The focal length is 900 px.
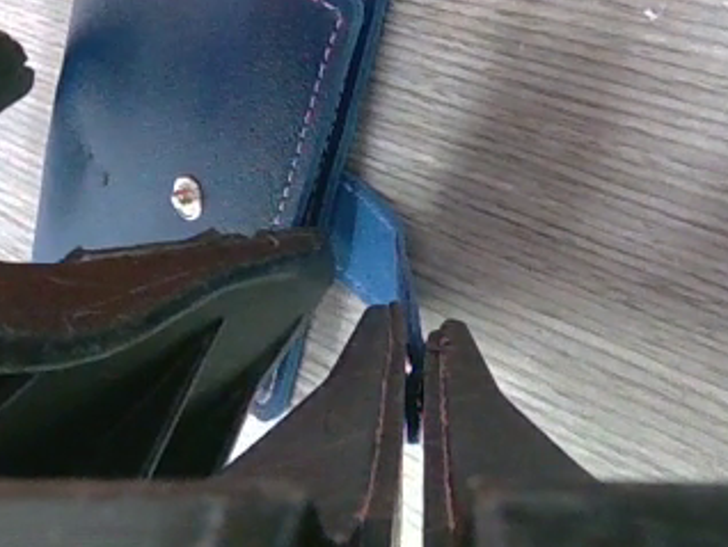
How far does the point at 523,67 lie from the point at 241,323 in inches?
2.43

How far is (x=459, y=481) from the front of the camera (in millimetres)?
80

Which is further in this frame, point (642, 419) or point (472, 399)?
point (642, 419)

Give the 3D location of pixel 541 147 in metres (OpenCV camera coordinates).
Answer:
(0.029, -0.021, 0.146)

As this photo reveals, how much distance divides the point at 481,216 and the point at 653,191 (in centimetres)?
3.2

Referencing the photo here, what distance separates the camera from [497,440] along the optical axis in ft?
0.300

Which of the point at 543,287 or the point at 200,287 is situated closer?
the point at 200,287

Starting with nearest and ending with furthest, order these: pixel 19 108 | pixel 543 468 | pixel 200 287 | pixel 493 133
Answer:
pixel 543 468 → pixel 200 287 → pixel 493 133 → pixel 19 108

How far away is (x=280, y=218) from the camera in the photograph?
0.542 ft

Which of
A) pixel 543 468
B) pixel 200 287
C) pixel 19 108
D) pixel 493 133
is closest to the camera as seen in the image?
pixel 543 468

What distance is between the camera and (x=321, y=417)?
0.324 feet

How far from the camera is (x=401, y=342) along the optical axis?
129 mm

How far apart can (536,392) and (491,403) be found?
0.059m

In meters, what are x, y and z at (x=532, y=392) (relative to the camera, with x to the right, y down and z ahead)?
(0.030, 0.021, 0.158)

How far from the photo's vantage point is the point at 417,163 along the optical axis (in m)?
0.164

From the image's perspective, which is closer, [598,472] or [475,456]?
[475,456]

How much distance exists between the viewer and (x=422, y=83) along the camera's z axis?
159mm

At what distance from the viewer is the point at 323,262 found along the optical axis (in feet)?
0.538

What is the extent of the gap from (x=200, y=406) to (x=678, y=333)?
0.077m

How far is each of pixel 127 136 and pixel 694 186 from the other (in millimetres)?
114

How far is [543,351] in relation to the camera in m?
0.155

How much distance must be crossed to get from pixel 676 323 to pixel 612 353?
13 millimetres

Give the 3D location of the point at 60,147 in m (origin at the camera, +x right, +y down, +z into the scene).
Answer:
(-0.067, -0.028, 0.202)
